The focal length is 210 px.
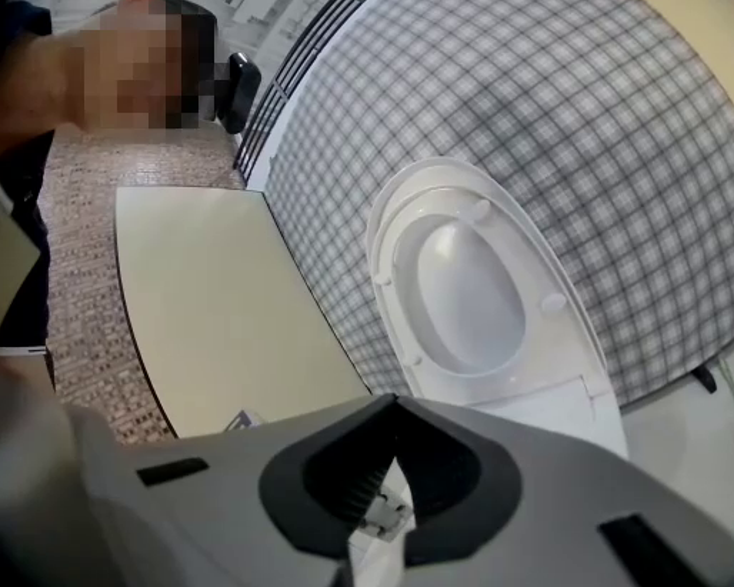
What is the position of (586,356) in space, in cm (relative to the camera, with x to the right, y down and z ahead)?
(33.9, 10.1, 23.2)

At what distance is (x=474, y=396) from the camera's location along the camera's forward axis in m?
0.370

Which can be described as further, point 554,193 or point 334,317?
point 334,317

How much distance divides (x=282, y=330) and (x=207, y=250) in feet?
1.725

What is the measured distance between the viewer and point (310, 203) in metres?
0.980

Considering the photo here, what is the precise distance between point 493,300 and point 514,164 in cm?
36.5

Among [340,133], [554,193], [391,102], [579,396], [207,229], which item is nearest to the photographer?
[579,396]

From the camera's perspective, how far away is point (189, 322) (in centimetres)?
73.9

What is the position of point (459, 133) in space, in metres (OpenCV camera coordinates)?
(0.242, -0.439, 0.473)

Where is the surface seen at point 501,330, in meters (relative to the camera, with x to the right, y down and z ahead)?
(0.255, 0.072, 0.361)

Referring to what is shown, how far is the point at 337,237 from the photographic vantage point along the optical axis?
3.016 ft

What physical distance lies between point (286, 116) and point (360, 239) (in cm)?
239.8

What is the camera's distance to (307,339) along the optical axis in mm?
1085

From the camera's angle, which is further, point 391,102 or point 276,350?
point 276,350

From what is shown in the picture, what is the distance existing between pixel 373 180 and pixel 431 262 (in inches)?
16.66

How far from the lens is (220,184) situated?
285.5cm

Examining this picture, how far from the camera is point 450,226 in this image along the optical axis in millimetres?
406

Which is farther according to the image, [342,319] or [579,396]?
[342,319]

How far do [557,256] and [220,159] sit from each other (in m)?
4.566

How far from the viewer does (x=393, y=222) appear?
1.437 feet

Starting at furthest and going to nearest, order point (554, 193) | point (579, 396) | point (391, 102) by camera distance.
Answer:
point (391, 102)
point (554, 193)
point (579, 396)

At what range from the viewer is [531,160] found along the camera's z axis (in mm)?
388

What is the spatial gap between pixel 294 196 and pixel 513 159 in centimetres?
99.5
